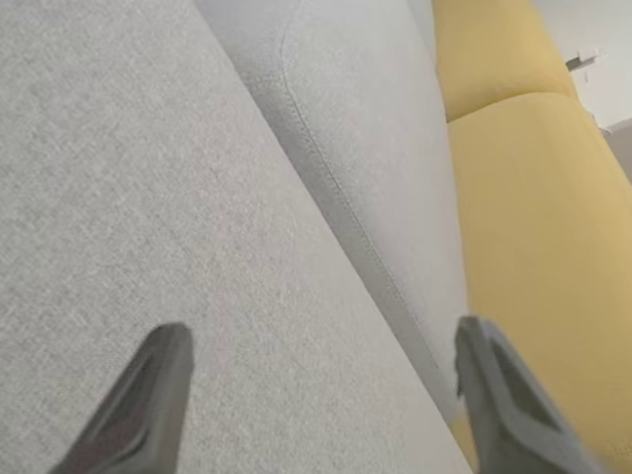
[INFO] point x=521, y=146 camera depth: 1501 millimetres
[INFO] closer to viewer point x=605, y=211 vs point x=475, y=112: point x=605, y=211
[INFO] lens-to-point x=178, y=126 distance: 313 millimetres
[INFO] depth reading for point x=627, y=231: 1140 millimetres
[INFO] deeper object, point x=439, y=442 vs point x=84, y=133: point x=439, y=442
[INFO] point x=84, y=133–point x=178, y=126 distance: 70 millimetres
